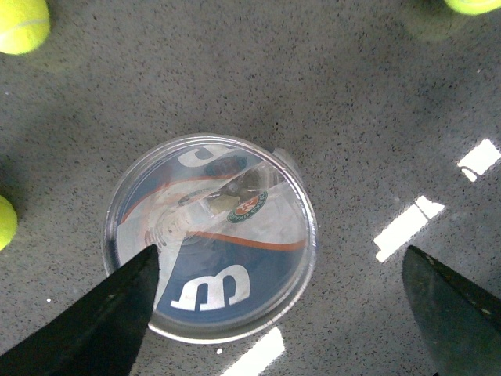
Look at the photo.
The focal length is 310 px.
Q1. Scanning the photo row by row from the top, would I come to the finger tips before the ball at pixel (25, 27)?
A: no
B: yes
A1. A

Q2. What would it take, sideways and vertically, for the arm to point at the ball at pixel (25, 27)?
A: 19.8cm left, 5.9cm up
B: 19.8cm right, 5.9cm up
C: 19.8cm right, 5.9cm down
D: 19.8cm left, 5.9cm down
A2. A

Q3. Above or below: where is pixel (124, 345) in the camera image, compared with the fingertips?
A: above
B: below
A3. B

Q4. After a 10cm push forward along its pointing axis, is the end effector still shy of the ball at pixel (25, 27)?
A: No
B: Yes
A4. B

